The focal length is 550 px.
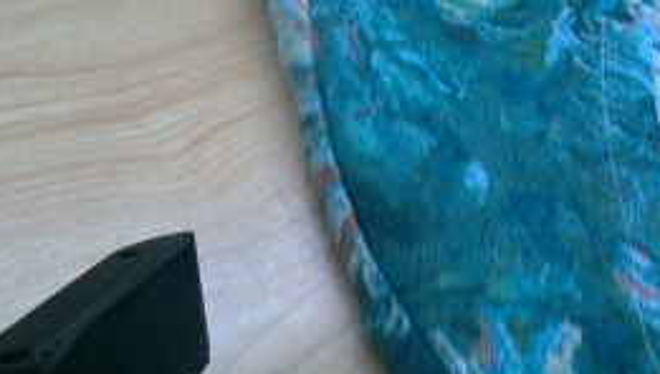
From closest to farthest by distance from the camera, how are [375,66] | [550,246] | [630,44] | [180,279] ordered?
[180,279] < [550,246] < [375,66] < [630,44]

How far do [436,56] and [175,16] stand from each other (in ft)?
0.259

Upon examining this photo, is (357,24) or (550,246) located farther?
(357,24)

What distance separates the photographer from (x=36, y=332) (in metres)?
0.063

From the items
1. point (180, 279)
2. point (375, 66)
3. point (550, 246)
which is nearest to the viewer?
point (180, 279)

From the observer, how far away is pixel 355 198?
125 mm

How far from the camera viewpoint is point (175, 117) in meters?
0.155

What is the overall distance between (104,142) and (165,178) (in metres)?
0.019

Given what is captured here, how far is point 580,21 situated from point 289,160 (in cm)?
10.5

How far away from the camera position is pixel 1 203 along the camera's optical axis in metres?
0.139

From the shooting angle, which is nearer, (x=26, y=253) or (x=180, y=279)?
(x=180, y=279)

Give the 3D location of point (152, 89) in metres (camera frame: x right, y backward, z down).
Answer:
(-0.047, -0.159, -0.026)

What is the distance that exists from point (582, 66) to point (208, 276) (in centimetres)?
12.6

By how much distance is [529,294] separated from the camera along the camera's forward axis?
0.359 ft

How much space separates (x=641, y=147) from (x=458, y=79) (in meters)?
0.059

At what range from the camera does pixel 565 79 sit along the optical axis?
0.161m

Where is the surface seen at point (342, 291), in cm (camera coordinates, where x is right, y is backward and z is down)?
(0.3, -13.1, 2.5)

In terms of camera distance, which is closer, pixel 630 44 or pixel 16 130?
pixel 16 130

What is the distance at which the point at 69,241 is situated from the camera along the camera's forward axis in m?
0.135

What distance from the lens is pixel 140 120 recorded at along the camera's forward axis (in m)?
0.154

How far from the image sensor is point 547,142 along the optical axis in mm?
145

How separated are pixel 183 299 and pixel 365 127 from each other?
0.212ft

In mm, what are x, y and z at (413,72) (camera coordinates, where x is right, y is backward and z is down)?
(23, -148, -31)
